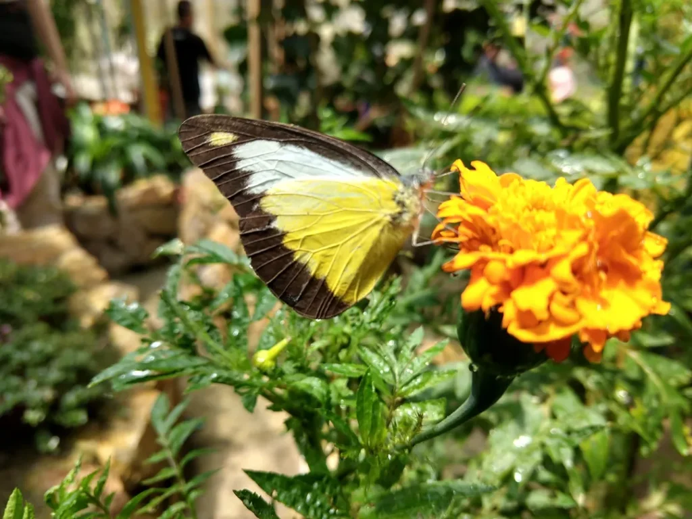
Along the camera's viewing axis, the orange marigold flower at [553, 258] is 4.9 in out.
